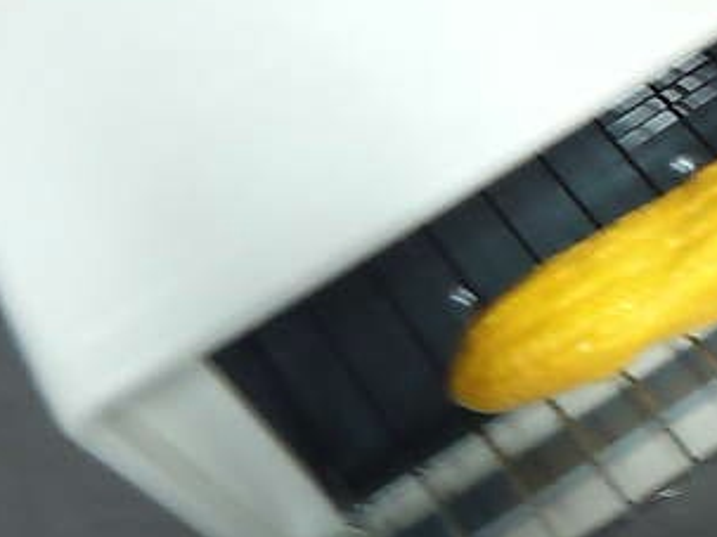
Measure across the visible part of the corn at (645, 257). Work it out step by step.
True size: about 3.7 cm
Endpoints: (622, 217), (688, 329)
Size in the image = sqrt((688 - 622)^2 + (329 - 217)^2) = 130 px
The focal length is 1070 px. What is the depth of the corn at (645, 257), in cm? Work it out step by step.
Distance from the camera = focal length * true size / size in the image = 1070 * 3.7 / 130 = 30.5 cm
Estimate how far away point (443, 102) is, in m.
0.22
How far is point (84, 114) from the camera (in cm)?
23.6
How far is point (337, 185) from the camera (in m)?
0.22
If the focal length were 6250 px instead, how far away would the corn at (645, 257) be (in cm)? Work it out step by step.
Distance from the camera = focal length * true size / size in the image = 6250 * 3.7 / 130 = 177.9 cm
